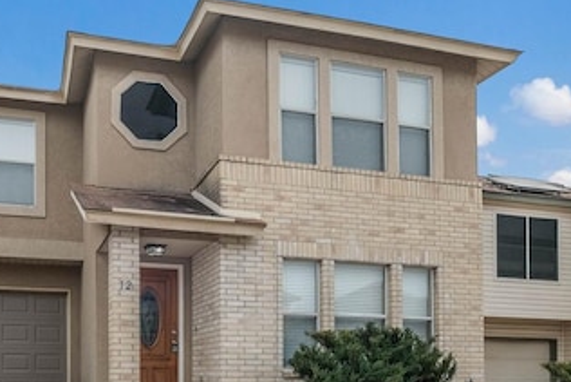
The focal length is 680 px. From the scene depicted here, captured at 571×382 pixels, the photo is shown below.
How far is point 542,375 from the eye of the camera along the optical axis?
14.8 meters

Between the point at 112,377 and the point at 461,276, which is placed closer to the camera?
the point at 112,377

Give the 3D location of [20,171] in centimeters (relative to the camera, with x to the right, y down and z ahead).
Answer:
(-446, -34, 1101)

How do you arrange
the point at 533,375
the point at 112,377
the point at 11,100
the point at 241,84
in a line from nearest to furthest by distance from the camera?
the point at 112,377 < the point at 241,84 < the point at 11,100 < the point at 533,375

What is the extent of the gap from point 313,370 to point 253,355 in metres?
1.11

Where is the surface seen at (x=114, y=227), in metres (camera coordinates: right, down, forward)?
(-2.06, 0.44, 8.04)

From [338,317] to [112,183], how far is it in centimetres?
373

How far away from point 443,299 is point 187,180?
4047 millimetres

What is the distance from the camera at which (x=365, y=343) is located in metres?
7.71

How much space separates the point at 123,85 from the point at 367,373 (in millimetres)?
5552

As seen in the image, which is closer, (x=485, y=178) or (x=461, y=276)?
(x=461, y=276)

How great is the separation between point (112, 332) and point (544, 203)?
32.5 ft

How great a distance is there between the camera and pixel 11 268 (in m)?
11.1

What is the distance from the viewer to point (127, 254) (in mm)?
8038

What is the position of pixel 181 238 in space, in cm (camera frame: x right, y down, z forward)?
(-132, 60, 857)

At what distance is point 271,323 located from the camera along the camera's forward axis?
28.8 ft

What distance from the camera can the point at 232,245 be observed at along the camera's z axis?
8.66 metres

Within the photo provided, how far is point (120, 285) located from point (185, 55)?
3.77 metres

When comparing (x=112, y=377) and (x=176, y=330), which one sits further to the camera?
(x=176, y=330)

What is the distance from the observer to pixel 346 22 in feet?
31.7

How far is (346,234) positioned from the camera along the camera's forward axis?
9.52 metres

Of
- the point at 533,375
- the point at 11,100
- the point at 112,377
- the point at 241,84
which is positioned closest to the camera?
the point at 112,377

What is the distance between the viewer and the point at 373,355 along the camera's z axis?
24.5 feet
